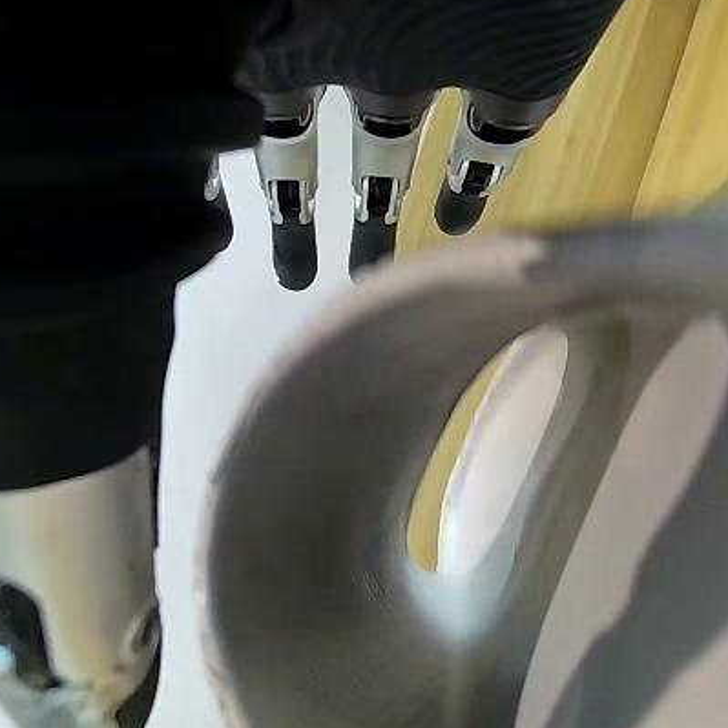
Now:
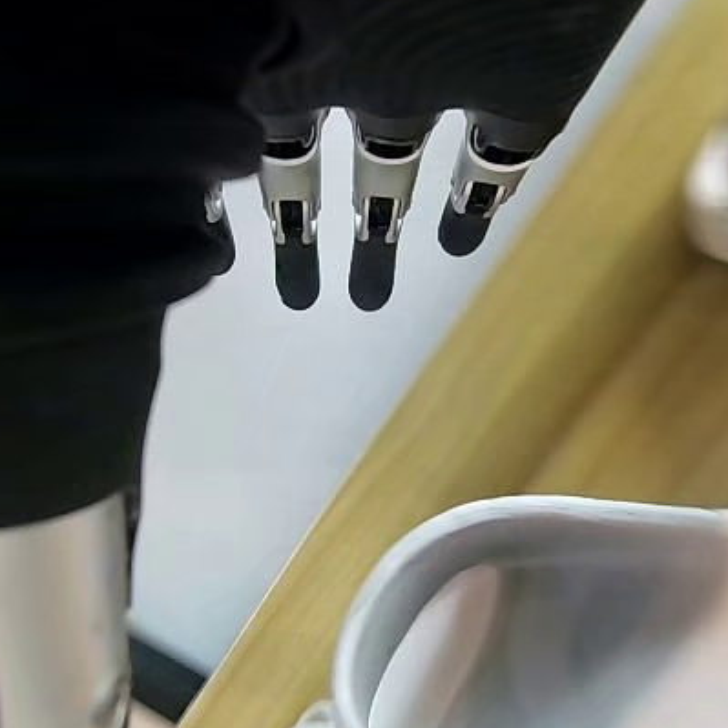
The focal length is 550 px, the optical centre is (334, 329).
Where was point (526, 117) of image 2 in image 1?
on the gripper
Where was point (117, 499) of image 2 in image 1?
on the gripper
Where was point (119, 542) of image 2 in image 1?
on the gripper
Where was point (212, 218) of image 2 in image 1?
on the gripper
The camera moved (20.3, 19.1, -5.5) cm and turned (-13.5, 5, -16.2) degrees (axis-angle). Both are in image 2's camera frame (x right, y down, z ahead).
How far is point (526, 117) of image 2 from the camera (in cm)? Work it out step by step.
In image 1: it moves with the camera, so can't triangulate
Depth by eye: about 7.8 cm
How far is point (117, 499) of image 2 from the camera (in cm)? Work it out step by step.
In image 1: it moves with the camera, so can't triangulate
Depth by eye: about 5.8 cm
